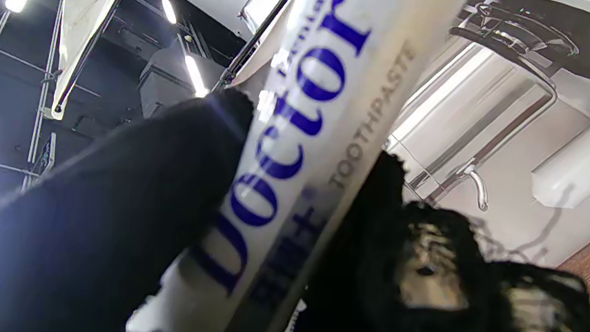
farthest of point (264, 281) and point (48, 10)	point (48, 10)
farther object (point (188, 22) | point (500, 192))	point (188, 22)
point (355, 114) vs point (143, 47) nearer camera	point (355, 114)
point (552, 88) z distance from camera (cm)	49.9
